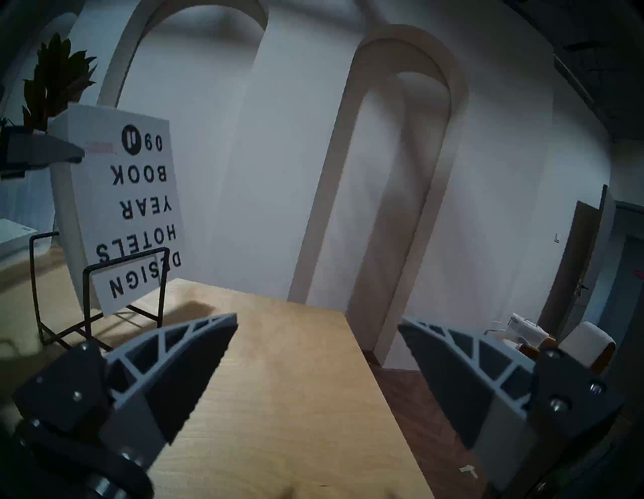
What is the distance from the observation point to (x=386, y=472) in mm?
223

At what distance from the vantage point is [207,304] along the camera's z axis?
1.510ft

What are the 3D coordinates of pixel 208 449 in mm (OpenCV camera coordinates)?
(-106, 192, 202)

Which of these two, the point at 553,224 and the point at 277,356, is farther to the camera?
the point at 553,224

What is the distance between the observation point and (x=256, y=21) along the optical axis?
123.0 cm

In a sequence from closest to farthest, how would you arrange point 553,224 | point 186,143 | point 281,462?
point 281,462 → point 186,143 → point 553,224

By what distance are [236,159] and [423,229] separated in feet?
4.095

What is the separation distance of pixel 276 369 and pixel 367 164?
1458 millimetres

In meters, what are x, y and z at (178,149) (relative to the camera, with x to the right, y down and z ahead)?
(-0.817, -0.576, 1.333)

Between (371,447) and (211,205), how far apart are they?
1.461 metres

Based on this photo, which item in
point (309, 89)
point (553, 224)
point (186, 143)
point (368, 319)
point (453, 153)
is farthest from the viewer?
point (553, 224)

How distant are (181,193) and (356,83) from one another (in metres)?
1.261

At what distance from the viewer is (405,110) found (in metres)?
1.514

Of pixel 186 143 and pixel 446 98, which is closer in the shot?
pixel 186 143

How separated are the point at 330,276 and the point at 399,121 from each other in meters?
1.124

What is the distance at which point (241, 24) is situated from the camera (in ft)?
4.002

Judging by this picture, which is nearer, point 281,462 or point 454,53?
point 281,462

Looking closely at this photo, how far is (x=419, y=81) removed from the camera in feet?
4.866

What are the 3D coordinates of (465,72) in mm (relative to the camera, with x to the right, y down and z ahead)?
(933, -1117, 1331)

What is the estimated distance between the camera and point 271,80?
46.45 inches

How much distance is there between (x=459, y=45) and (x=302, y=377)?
1981 millimetres

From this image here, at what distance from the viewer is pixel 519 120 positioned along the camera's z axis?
4.826ft

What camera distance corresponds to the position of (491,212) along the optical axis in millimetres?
1584
